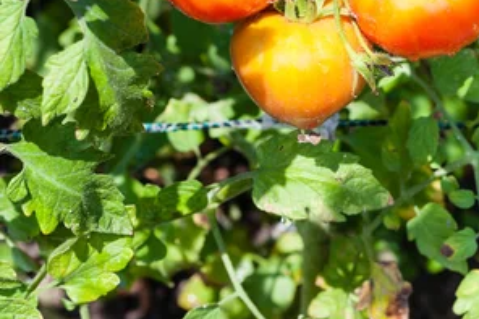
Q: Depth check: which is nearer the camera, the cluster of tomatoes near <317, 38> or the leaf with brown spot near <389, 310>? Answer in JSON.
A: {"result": "cluster of tomatoes"}
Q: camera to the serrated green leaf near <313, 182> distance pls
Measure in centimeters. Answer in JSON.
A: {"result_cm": 83.9}
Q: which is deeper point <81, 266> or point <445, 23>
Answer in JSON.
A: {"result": "point <81, 266>"}
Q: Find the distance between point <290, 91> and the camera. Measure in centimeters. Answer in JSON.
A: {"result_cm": 75.1}
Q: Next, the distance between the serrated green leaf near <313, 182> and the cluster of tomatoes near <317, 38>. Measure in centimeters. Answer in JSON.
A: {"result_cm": 11.3}
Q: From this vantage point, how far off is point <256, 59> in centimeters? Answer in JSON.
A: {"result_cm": 75.7}
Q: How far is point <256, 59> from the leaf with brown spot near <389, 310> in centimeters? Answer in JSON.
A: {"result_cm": 22.8}
